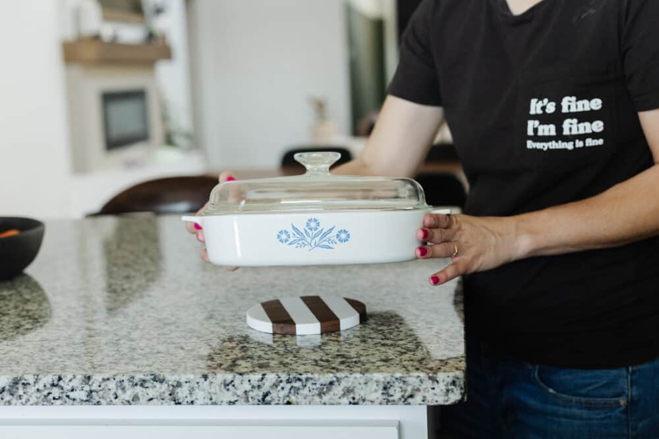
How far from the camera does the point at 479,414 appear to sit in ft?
3.76

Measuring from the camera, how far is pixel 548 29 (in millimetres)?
1016

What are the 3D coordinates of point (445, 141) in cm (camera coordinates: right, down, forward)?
(65, -43, 445)

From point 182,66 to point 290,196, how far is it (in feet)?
22.3

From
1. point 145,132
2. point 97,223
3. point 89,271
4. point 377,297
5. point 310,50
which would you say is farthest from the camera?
point 310,50

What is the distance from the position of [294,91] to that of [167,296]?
7168mm

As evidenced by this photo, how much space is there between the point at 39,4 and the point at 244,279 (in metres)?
3.80

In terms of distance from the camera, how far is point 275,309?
0.91m

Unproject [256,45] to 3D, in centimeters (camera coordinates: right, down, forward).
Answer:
(-73, -175, 804)

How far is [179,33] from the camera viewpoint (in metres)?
7.30

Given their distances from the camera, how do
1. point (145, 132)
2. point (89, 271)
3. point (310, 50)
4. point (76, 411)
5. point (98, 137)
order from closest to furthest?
point (76, 411) < point (89, 271) < point (98, 137) < point (145, 132) < point (310, 50)

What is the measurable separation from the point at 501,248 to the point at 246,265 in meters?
0.29

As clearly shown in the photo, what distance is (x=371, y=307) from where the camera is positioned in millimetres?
956

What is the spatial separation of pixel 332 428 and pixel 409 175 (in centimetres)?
60

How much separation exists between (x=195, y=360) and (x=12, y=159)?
11.6 ft

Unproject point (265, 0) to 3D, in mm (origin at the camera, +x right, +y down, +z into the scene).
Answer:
(-637, -2174, 7945)

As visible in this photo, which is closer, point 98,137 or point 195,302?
point 195,302

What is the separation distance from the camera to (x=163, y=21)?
262 inches

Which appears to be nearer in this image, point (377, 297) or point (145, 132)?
point (377, 297)

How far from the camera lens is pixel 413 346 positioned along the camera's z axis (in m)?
0.80

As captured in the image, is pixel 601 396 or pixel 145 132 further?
pixel 145 132

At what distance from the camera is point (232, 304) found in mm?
986

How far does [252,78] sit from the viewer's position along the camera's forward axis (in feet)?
26.6
